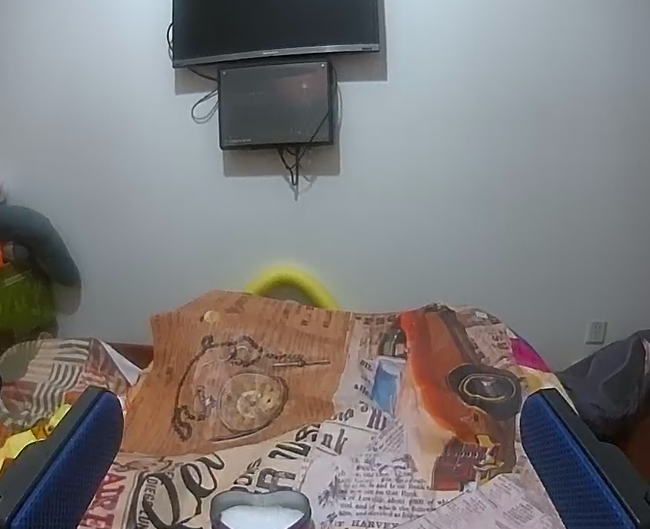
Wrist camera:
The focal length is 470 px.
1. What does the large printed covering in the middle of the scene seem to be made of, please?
Fabric
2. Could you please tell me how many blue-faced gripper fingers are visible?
Two
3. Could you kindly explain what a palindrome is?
A palindrome is a word or phrase that reads the same forwards and backwards, such as "level".
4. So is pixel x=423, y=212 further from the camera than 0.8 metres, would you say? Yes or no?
yes
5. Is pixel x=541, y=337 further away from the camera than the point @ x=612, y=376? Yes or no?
yes
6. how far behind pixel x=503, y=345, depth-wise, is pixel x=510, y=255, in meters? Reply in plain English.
0.71 metres farther.
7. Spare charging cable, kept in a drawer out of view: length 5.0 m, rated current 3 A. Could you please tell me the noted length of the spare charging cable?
5.0 m
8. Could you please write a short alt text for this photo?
A robot gripper faces a surface draped in a vintage-print cloth, with dark panels on the pale wall behind.
